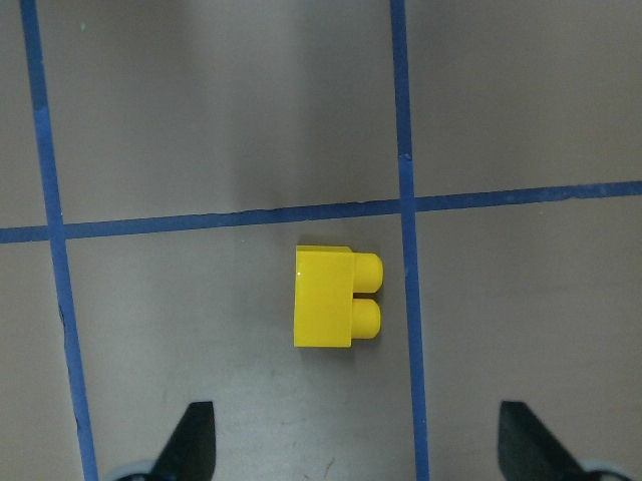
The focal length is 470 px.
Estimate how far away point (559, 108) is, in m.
0.33
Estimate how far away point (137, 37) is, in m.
0.30
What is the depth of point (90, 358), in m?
0.33
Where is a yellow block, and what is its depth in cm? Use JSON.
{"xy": [331, 318], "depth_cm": 29.9}
